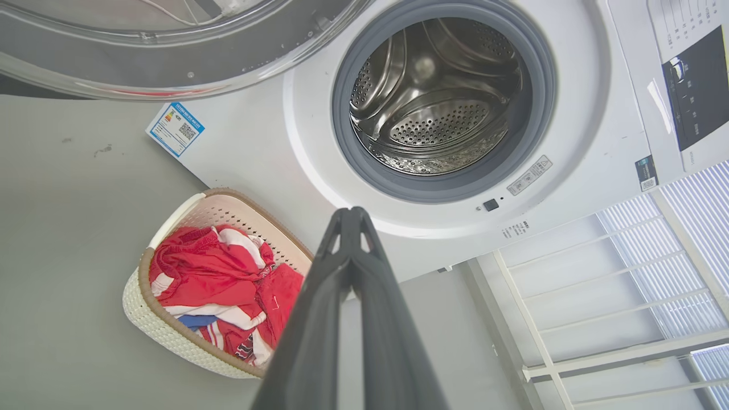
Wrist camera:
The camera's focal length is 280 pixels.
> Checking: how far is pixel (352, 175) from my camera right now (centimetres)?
That's 54.2 cm.
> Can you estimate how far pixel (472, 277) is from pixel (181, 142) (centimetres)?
The distance is about 179.1 cm.
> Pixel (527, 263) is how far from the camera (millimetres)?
Approximately 1686 mm.
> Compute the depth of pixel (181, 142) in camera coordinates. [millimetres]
Its depth is about 540 mm.
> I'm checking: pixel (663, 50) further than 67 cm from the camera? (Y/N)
N
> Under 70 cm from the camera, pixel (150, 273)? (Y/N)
Y
